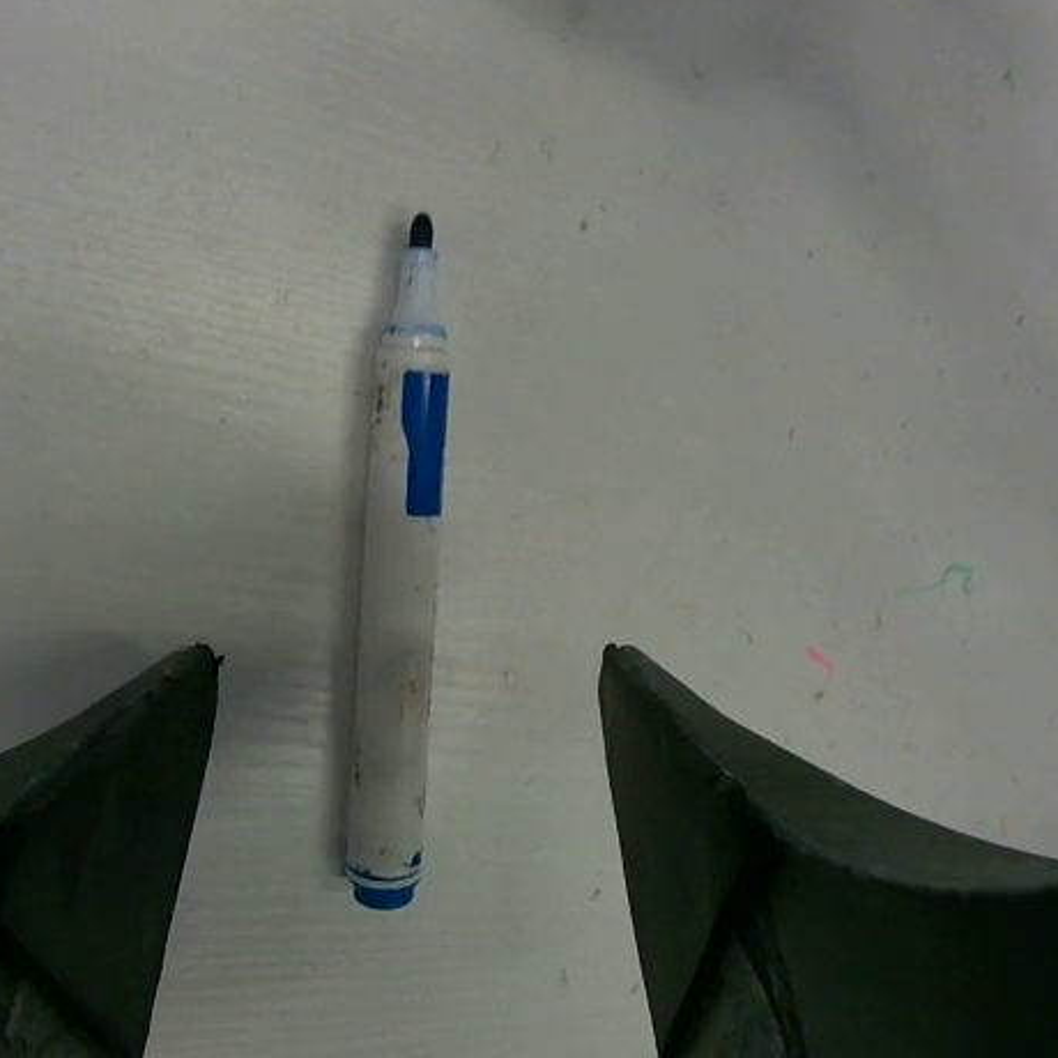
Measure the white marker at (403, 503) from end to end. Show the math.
Actual size ~ 13.9 cm
Edge pixels: (381, 909), (420, 216)
Size in the image = sqrt((420 - 381)**2 + (909 - 216)**2) = 694 px
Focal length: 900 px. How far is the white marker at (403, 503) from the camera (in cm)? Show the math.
Depth = focal length * actual size / size in the image = 900 * 13.9 / 694 = 18.0 cm
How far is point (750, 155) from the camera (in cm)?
22.0
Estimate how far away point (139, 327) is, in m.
0.160
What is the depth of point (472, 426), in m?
0.192
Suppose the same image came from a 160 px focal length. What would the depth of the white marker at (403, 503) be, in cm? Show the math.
Depth = focal length * actual size / size in the image = 160 * 13.9 / 694 = 3.2 cm
